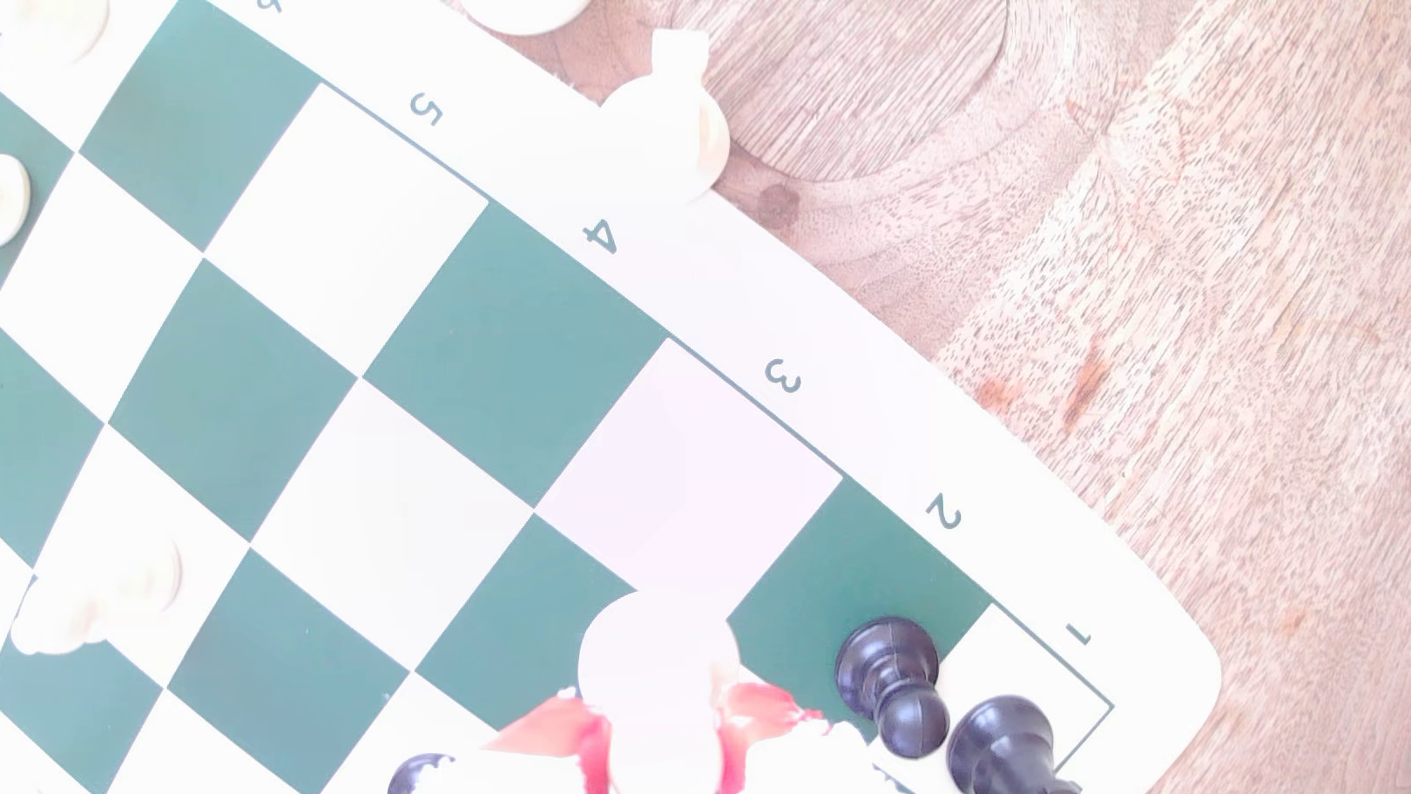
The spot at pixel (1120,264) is 0 centimeters above the table.
